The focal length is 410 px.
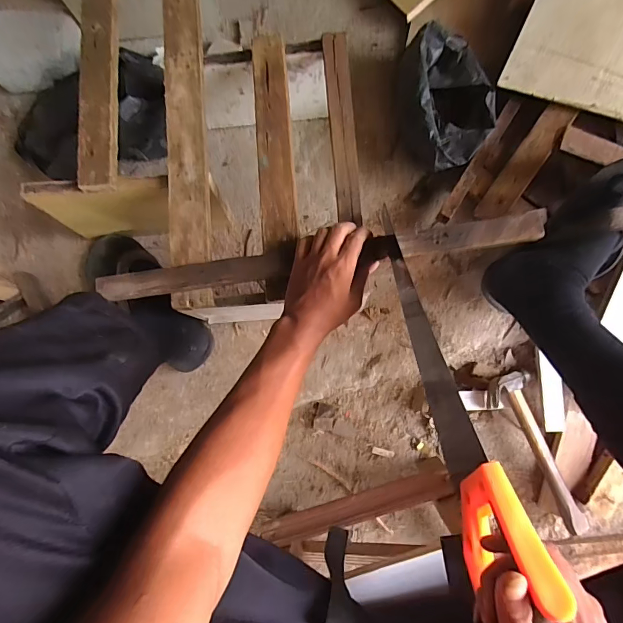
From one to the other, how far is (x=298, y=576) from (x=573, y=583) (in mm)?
210

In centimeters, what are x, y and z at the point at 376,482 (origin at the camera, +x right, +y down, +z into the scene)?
(10.7, 28.1, 67.4)

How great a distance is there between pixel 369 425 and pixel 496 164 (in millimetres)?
479

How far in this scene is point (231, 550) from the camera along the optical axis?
0.29 metres

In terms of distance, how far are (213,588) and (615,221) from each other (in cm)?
60.6

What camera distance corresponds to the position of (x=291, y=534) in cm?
58.2

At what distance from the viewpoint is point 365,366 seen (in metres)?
0.67

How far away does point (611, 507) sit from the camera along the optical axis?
61.3 centimetres

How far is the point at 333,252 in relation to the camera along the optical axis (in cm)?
46.0

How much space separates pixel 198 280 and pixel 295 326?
0.15 m

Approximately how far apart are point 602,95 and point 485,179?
7.51 inches

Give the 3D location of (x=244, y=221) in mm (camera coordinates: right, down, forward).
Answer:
(-117, -157, 709)

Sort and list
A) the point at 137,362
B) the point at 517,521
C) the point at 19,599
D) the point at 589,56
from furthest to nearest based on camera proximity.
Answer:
1. the point at 589,56
2. the point at 137,362
3. the point at 517,521
4. the point at 19,599

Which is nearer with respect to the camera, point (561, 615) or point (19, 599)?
point (19, 599)

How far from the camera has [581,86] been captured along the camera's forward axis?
2.018ft

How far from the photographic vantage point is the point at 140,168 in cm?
74.1

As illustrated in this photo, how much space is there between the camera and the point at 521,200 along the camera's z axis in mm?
659

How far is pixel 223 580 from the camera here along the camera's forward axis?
27.3 cm

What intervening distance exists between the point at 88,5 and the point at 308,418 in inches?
27.52

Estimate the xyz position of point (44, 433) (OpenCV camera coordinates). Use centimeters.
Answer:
(-17.3, 7.9, 26.5)

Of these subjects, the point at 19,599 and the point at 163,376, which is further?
the point at 163,376

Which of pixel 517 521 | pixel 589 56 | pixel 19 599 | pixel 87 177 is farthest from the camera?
pixel 589 56

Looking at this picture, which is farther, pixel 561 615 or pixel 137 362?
pixel 137 362
